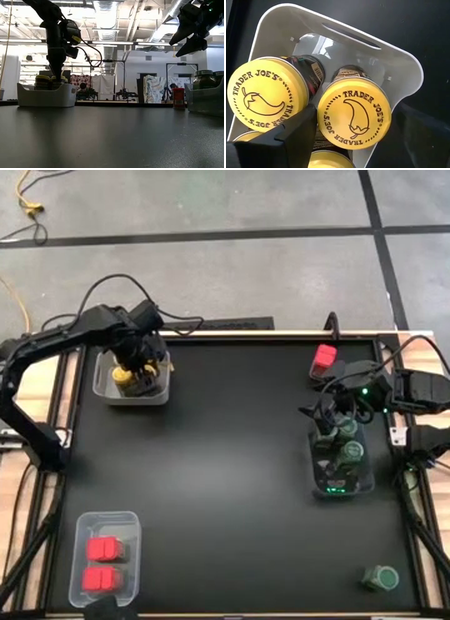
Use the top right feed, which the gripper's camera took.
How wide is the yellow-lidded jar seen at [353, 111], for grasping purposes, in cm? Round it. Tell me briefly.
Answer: Edge to edge, the yellow-lidded jar seen at [353, 111] spans 4 centimeters.
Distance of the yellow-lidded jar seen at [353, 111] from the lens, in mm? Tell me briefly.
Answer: From the viewpoint of this photo, the yellow-lidded jar seen at [353, 111] is 91 millimeters away.
